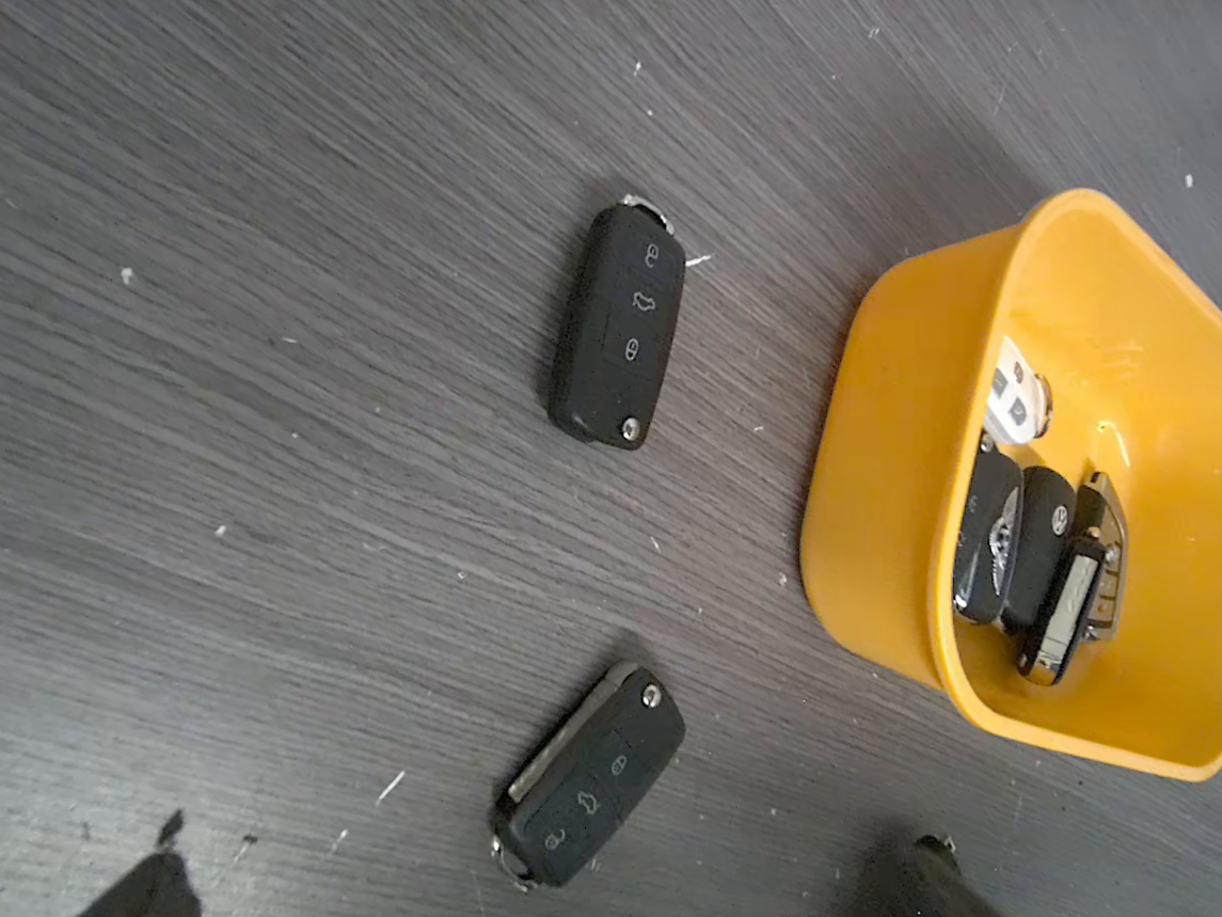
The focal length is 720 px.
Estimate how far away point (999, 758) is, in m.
0.34
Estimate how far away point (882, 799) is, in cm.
29.8
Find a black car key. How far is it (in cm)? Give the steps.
Pixel: (592, 769)
Edges: (507, 871), (665, 689)
Span in the image = sqrt((665 - 507)^2 + (871 - 689)^2) = 241 px
Real span: about 6.8 cm
Distance from the camera = focal length * real span / span in the image = 720 * 6.8 / 241 = 20.3 cm
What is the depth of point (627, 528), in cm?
23.1
